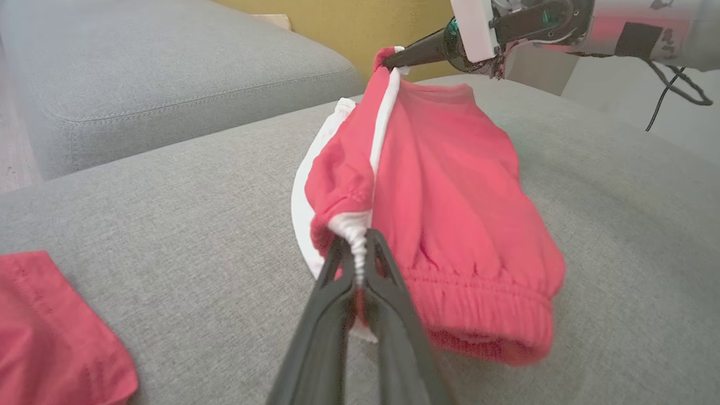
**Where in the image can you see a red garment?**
(16,346)

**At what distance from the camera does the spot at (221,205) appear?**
0.222 metres

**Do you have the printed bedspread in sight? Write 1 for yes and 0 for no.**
0

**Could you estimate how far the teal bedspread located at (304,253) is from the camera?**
not found

